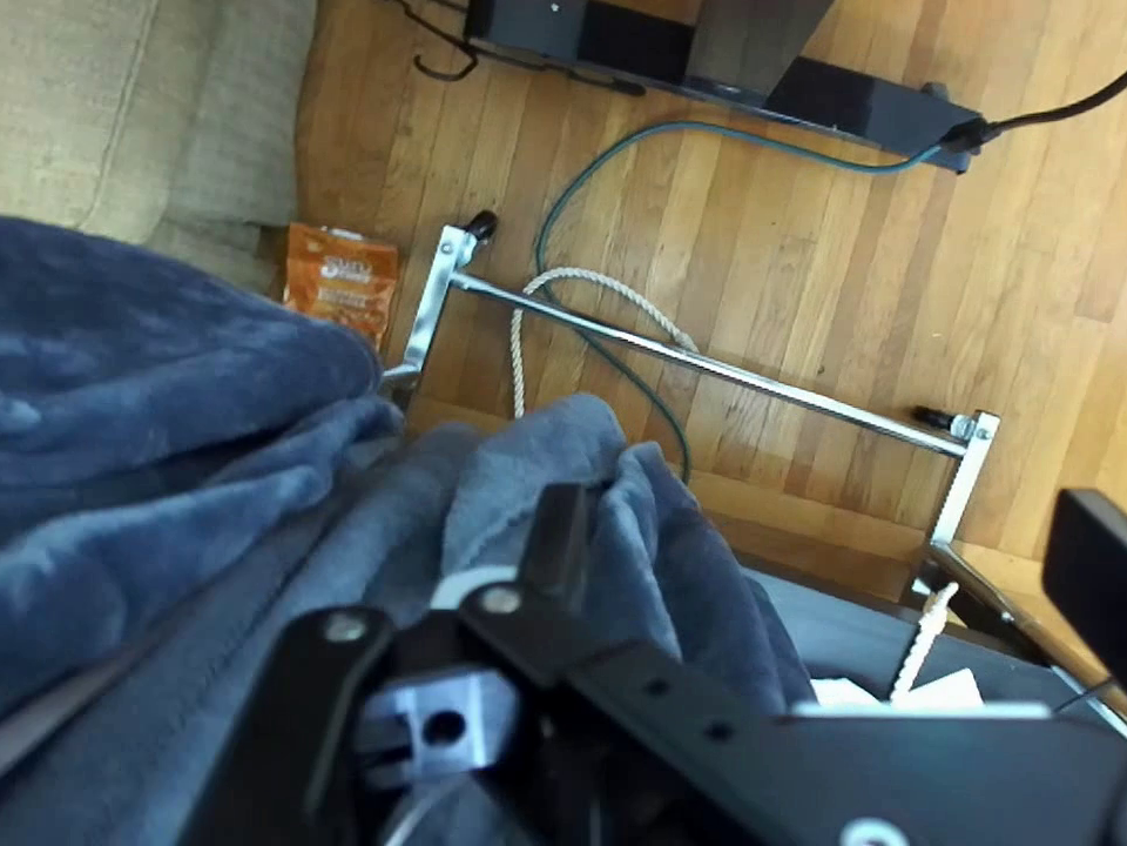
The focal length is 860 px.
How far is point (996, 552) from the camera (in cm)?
123.4
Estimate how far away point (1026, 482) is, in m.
1.220
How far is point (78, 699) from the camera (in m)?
0.235
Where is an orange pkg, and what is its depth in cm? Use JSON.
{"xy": [342, 281], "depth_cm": 113.4}
